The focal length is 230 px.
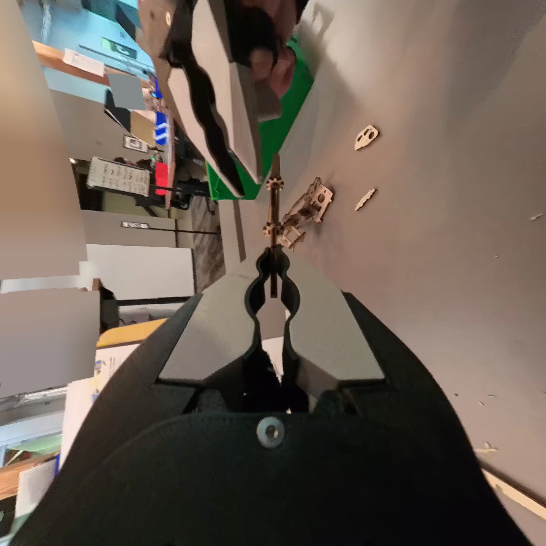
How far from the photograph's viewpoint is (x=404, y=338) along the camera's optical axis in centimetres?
23.4

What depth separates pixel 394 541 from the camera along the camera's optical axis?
36 millimetres

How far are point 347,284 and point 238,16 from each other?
0.26 meters

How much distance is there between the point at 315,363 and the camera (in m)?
0.07

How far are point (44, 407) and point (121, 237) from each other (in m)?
3.17

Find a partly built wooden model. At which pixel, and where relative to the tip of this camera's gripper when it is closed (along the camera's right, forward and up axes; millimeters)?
(307,206), offset (51, 189, 83)

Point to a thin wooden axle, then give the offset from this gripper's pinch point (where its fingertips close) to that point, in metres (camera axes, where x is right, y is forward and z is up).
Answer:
(273, 212), offset (0.000, 0.004, 0.025)

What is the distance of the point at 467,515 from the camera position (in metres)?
0.04

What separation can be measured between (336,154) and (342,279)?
172 millimetres

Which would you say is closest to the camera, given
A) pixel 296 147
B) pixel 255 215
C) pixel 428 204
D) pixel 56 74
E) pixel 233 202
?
pixel 428 204

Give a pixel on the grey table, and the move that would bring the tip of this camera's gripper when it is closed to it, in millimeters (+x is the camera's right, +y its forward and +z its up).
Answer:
(443,266), offset (150, 51, -9)

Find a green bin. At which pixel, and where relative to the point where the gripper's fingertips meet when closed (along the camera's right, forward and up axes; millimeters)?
[283, 133], offset (20, 270, 242)

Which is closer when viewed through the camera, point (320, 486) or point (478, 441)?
point (320, 486)

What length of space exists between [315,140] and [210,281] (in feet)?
12.09

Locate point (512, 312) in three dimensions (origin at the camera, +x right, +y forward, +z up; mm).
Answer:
(171, 164, -28)

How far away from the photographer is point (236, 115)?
0.14 metres

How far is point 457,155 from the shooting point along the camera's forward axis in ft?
0.63

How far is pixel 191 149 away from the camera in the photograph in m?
2.80

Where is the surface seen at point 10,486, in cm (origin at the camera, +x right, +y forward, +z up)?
(-199.9, 174.4, -162.7)

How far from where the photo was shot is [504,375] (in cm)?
16.8

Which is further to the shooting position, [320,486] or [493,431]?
[493,431]
